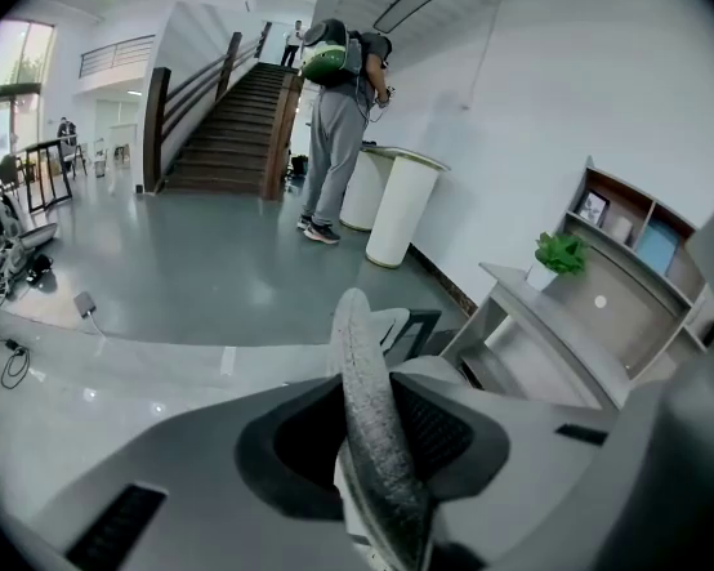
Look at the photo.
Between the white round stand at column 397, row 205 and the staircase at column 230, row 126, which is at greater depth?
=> The staircase, I'd say.
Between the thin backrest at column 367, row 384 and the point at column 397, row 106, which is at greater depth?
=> The point at column 397, row 106, I'd say.
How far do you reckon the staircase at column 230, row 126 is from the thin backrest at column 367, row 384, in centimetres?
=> Just about 343.9 cm.
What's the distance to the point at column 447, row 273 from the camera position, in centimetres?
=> 125.7 cm.
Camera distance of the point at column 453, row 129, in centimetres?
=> Around 111.3 cm.
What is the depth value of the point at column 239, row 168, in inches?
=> 73.7 in.
